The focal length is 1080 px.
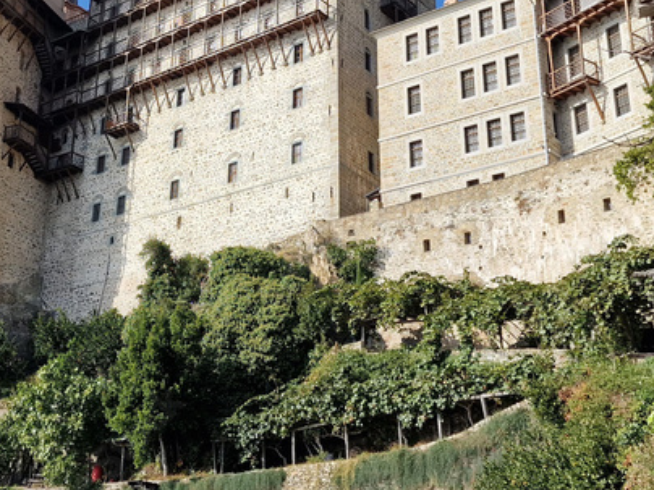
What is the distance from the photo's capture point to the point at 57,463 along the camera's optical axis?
81.1ft

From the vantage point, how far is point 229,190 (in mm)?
39223

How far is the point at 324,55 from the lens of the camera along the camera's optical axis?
3935 cm

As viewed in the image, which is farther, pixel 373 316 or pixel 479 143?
pixel 479 143

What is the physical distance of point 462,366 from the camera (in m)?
22.2

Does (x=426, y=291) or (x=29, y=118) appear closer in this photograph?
(x=426, y=291)

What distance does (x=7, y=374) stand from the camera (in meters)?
35.5

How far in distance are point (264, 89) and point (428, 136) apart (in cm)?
677

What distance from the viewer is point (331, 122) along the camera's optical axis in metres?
37.9

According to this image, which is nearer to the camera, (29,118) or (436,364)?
(436,364)

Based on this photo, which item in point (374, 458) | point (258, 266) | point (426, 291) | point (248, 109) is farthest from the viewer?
point (248, 109)

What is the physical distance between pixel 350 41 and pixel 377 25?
2693mm

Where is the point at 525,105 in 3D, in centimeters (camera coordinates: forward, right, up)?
(3542, 623, 447)

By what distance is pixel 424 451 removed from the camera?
19.3 m

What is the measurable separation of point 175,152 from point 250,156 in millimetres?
3617

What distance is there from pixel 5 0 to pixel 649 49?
26149 mm

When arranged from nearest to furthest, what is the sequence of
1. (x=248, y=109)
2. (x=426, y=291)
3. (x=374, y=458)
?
(x=374, y=458) < (x=426, y=291) < (x=248, y=109)

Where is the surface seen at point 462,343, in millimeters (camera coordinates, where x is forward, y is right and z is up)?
(25307, 2998, -2214)

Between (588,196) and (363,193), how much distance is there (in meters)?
10.00

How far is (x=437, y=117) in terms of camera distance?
37615 millimetres

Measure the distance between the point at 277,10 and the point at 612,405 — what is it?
28913 mm

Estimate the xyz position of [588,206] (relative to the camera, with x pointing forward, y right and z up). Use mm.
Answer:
(29579, 6765, 1059)

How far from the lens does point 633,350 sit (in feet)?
71.9
